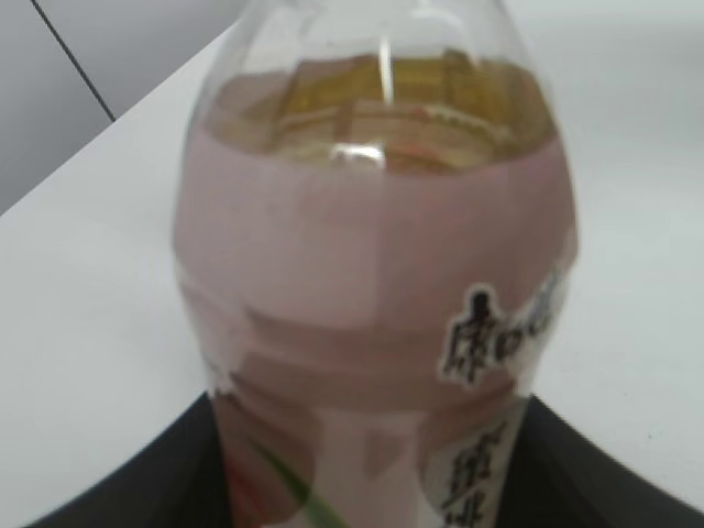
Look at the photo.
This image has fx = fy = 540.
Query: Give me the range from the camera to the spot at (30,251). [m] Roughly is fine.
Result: 0.35 meters.
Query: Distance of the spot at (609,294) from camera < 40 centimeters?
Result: Yes.
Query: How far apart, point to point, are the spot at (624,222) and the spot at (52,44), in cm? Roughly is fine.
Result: 51 centimeters.
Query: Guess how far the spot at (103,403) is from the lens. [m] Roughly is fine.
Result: 0.26 meters.
